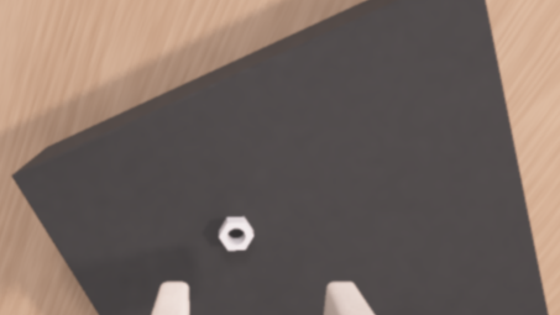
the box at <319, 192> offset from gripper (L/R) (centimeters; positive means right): 2
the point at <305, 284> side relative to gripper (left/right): right
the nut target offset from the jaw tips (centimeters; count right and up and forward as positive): (0, 0, 4)
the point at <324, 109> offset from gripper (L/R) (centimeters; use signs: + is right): 2
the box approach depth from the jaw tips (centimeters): 4
